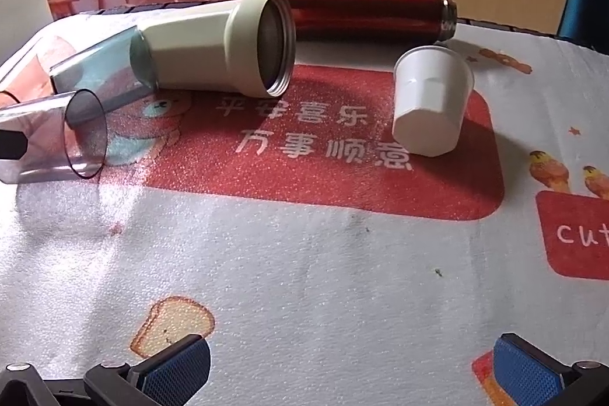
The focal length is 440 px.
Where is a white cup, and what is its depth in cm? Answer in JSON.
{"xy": [431, 75], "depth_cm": 29.3}
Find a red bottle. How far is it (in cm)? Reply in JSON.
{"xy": [328, 12], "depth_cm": 38.9}
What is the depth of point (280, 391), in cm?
20.7
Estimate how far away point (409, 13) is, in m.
0.39
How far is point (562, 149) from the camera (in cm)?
33.6
